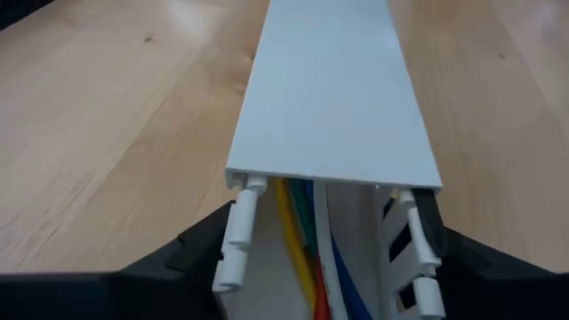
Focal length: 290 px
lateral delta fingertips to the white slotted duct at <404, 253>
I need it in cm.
2.1 right
